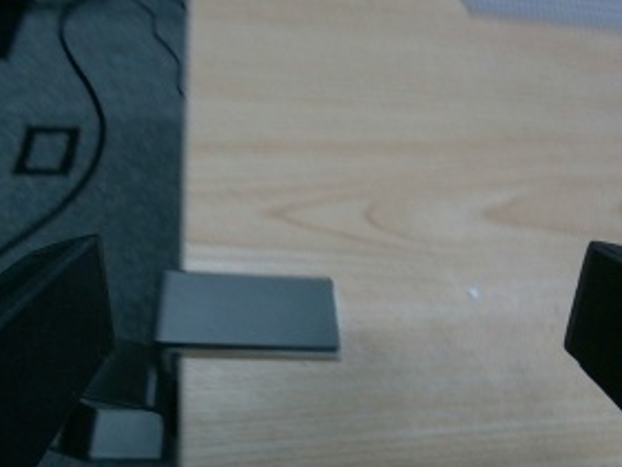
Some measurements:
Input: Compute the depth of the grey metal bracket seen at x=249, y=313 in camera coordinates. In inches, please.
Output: 4.9 inches
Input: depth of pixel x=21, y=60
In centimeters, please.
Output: 114.0 centimeters
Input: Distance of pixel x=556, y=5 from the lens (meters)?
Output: 0.297 meters
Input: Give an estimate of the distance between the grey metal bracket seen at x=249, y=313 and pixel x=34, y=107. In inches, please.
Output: 44.9 inches
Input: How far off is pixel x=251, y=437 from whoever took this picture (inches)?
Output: 4.3 inches
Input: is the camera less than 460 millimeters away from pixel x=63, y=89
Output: nope
